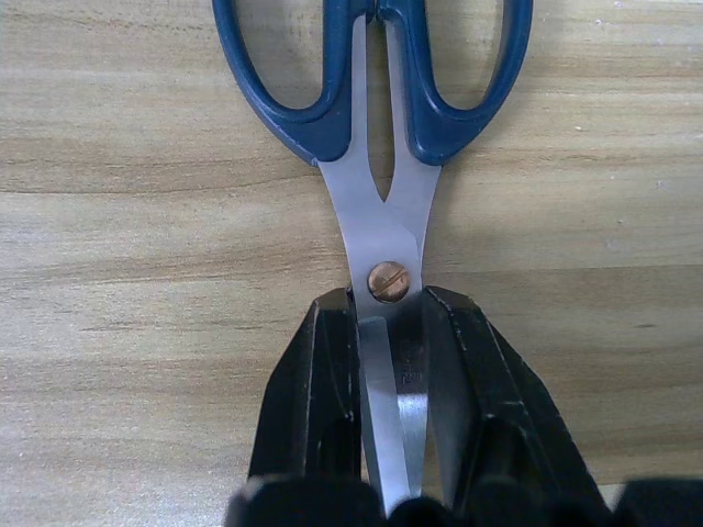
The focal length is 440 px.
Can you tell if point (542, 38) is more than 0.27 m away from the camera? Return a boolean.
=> false
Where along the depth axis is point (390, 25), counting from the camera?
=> approx. 10.5 cm
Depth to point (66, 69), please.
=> approx. 10.6 cm
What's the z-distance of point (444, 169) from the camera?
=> approx. 11.4 cm
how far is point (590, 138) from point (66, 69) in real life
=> approx. 13.8 cm
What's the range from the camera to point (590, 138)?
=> approx. 11.8 cm
